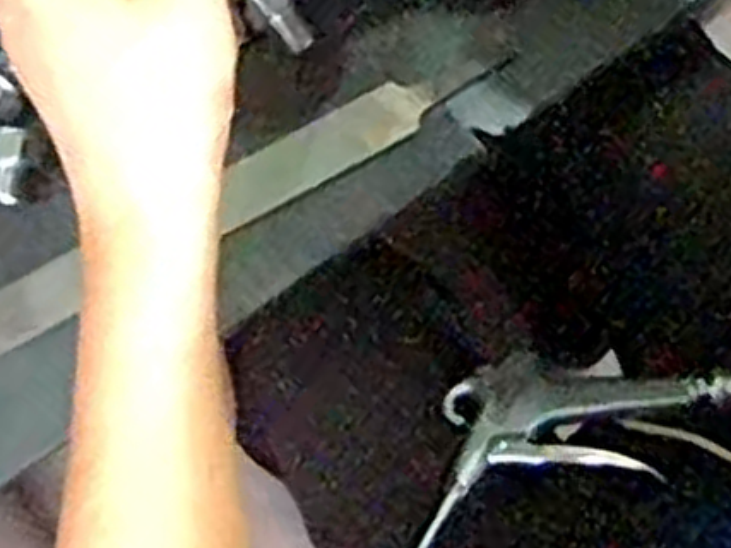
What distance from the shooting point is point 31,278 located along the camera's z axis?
47.0cm

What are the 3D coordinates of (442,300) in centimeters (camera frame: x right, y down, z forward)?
(4.0, 1.4, 62.5)

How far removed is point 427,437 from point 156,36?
13.61 inches

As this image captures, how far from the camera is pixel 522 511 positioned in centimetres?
58.7

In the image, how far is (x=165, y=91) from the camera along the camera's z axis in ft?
1.029

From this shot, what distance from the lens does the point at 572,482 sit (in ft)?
1.921

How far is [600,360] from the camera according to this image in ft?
1.993

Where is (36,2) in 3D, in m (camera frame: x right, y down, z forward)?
(-0.086, -0.071, 0.310)

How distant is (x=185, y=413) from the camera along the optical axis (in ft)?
1.086

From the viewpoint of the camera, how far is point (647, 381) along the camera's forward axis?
597 millimetres

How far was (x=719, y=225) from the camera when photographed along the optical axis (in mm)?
597

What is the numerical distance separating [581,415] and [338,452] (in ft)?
0.407

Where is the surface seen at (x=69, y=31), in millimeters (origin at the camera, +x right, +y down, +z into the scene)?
(-78, -64, 311)

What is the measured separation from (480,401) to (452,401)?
1.4 centimetres

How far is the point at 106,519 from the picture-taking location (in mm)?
322
